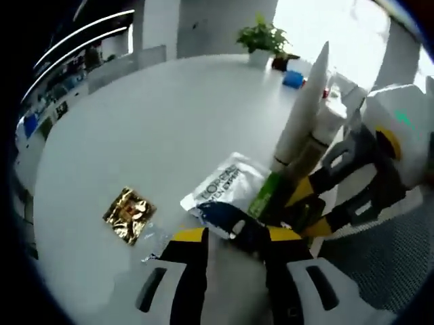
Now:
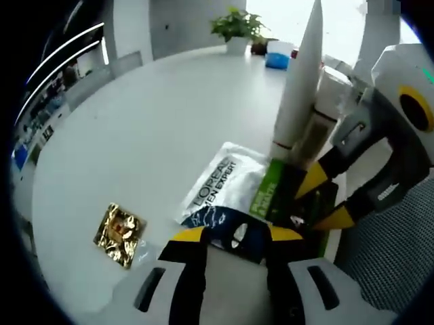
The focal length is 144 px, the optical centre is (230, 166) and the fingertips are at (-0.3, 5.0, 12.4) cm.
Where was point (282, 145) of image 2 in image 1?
[280, 161]
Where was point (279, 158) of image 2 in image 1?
[277, 172]
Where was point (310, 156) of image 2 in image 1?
[303, 173]
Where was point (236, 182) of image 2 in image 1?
[239, 186]
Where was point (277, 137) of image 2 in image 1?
[277, 154]
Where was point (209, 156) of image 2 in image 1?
[219, 160]
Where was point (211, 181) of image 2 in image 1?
[219, 181]
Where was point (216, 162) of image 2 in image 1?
[224, 167]
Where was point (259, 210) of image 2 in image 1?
[255, 213]
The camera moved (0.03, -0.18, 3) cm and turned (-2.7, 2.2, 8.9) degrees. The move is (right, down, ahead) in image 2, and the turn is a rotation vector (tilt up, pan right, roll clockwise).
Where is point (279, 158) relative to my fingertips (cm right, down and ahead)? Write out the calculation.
Same point in image 1: (277, 172)
Lens distortion: small
With the camera's turn undone = (277, 172) rotated by (2.7, -2.2, -8.9) degrees = (271, 158)
Shift in x = 271 - 279 = -8 px, too small to triangulate
Depth ≈ 16.5 cm
Right of the camera ≈ 5.8 cm
Down from the camera ≈ -1.0 cm
Offset = (right, down, depth) - fingertips = (5.8, -1.0, 16.5) - (-0.3, 5.0, 12.4) = (6.1, -6.0, 4.1) cm
Between the fingers? no
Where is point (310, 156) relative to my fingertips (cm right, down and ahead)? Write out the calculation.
Same point in image 1: (303, 173)
Lens distortion: too large to triangulate
Depth ≈ 14.5 cm
Right of the camera ≈ 9.0 cm
Down from the camera ≈ -1.1 cm
Offset = (right, down, depth) - fingertips = (9.0, -1.1, 14.5) - (-0.3, 5.0, 12.4) = (9.3, -6.1, 2.1) cm
Between the fingers? no
